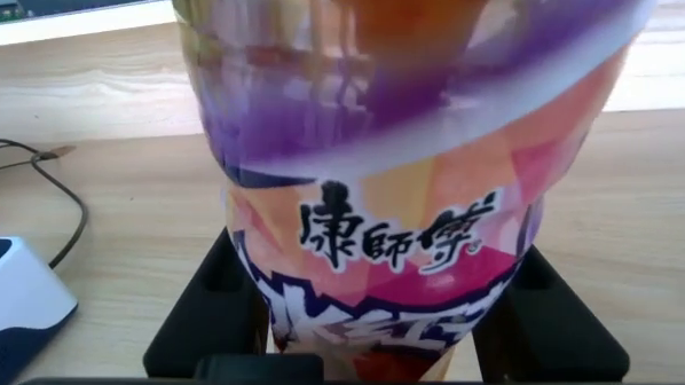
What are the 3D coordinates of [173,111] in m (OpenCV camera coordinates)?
(-0.211, -0.101, 0.458)

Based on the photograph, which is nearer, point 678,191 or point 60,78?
point 678,191

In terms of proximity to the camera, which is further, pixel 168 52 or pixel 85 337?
pixel 168 52

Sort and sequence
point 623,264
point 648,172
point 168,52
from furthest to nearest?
1. point 168,52
2. point 648,172
3. point 623,264

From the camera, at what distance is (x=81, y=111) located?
489mm

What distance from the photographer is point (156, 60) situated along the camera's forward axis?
417mm

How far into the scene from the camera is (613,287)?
0.201 metres

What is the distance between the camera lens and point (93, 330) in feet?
0.752

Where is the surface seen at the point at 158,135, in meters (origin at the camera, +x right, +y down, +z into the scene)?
(-0.243, -0.075, 0.485)

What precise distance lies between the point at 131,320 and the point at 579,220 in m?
0.297

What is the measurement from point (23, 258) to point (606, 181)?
1.290 ft

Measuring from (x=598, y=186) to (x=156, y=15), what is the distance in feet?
1.386

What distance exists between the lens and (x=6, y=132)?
0.546 meters

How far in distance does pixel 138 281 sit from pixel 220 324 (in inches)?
8.59

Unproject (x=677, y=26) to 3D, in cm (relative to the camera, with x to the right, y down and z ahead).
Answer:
(29.5, -14.6, 32.9)

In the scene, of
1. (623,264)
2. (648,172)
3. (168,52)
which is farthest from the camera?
(168,52)

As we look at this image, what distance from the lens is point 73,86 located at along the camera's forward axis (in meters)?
0.464

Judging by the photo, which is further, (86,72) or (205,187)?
(86,72)

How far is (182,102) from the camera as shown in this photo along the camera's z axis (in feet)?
1.467

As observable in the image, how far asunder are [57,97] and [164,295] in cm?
40.4

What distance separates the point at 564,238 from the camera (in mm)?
236

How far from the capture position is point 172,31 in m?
0.393
